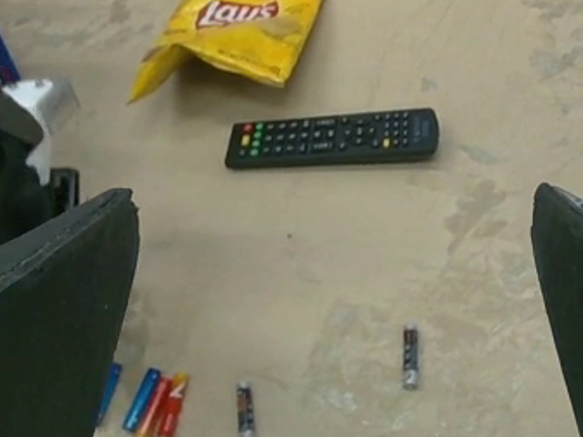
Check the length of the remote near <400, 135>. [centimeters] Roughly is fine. 18 centimeters
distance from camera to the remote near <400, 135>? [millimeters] 570 millimeters
